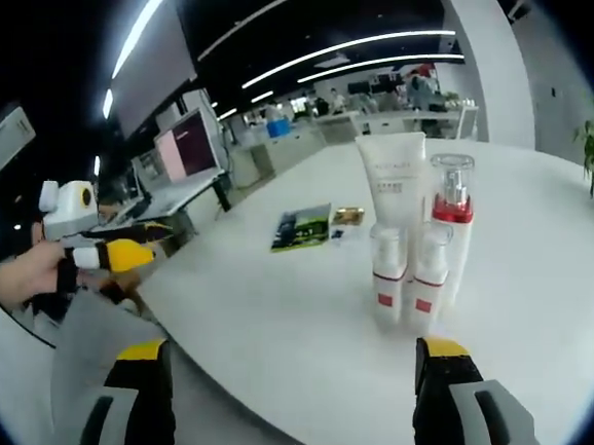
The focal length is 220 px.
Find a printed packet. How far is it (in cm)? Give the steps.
Location: (301, 227)
Edge pixels: (275, 233), (329, 222)
Apparent size = sqrt((329 - 275)^2 + (233 - 222)^2) = 55 px
Physical size ≈ 11.8 cm
Depth = focal length * physical size / apparent size = 220 * 11.8 / 55 = 47.2 cm
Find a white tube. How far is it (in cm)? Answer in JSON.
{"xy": [394, 185], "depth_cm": 16.8}
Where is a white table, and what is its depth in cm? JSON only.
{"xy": [276, 339], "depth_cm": 25.1}
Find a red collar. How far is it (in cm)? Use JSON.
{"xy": [453, 213], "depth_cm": 13.6}
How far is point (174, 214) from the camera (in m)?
0.525
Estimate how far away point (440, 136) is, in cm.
246.8
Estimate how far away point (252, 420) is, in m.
0.172
